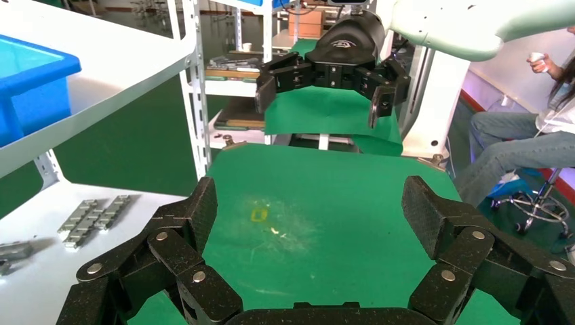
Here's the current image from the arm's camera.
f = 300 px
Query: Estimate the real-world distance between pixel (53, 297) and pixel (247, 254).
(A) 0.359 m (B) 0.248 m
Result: A
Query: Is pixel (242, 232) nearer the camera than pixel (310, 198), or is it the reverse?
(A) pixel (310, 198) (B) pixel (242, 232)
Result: B
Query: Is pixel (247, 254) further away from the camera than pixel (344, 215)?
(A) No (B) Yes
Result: A
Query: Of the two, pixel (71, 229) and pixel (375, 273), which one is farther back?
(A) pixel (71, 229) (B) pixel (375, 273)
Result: A
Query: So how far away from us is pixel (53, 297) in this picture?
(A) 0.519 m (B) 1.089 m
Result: A
